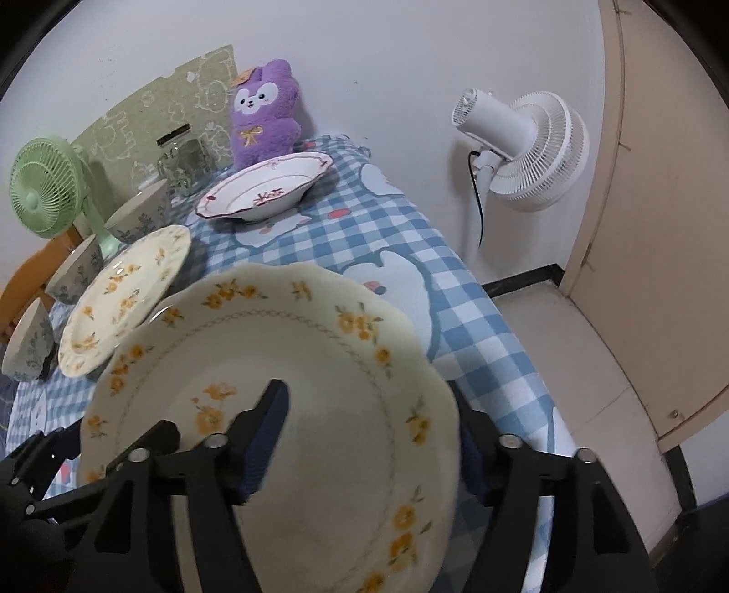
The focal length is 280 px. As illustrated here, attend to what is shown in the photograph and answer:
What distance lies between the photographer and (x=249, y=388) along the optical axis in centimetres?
14.1

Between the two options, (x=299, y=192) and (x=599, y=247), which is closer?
(x=299, y=192)

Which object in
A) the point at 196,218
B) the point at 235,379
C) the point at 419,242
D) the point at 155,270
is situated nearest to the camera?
the point at 235,379

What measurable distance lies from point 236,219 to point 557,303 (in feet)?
4.01

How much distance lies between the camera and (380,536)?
0.08m

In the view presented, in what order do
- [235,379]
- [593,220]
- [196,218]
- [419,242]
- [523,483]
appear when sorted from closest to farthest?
[523,483], [235,379], [419,242], [196,218], [593,220]

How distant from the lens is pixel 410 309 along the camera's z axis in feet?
0.55

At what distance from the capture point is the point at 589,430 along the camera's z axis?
0.65 meters

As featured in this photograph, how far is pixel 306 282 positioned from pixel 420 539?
5.20 inches

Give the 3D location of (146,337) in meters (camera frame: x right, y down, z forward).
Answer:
(-0.146, 0.016, 0.148)

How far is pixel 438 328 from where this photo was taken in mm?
156

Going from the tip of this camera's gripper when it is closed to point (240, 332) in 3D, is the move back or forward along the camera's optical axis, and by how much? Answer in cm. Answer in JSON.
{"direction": "forward", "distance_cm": 3.0}

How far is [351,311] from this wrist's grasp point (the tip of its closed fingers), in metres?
0.04

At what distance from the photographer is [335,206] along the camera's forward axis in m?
0.27

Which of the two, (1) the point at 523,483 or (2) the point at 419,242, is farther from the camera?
(2) the point at 419,242

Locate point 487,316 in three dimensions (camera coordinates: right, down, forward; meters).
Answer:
(0.074, 0.002, 0.155)

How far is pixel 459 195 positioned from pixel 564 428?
72.0 centimetres

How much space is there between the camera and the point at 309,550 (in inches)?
3.28

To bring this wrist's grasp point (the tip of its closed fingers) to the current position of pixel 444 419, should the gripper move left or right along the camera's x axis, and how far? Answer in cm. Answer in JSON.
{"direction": "right", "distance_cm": 2.7}

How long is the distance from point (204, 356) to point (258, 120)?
16.22 inches

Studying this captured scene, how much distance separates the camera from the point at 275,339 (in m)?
0.15

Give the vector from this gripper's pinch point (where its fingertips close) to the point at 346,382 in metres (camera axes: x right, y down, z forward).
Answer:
(-0.009, -0.005, -0.001)

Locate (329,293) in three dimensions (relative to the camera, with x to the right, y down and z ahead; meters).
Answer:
(-0.017, -0.010, 0.144)

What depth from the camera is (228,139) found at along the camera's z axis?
0.45 meters

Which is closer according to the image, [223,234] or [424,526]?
[424,526]

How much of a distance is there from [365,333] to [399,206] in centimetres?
16.7

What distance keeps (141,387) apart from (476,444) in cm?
19.1
